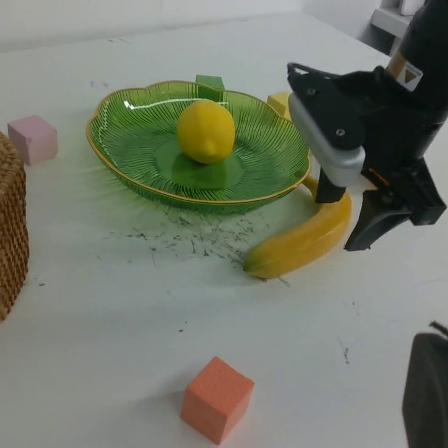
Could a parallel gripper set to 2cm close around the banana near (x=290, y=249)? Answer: no
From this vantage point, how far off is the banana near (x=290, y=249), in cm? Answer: 51cm
